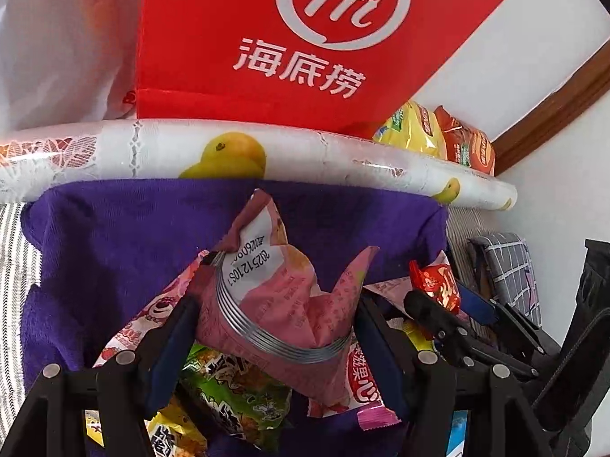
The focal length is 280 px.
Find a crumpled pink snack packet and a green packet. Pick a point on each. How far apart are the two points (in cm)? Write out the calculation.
Crumpled pink snack packet: pixel (281, 301), depth ≈ 8.6 cm
Green packet: pixel (241, 395), depth ≈ 11.2 cm
Offset across the image ≈ 5.8 cm
Depth offset = 11.2 − 8.6 = 2.6 cm
Total distance = √(offset across the image² + depth offset²) = √(5.8² + 2.6²) = 6.4 cm
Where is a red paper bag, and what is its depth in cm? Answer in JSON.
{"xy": [303, 10], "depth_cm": 12.3}
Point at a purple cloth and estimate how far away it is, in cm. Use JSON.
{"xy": [124, 243], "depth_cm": 15.4}
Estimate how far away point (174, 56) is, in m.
0.141
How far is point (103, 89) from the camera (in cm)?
15.8
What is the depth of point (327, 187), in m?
0.202
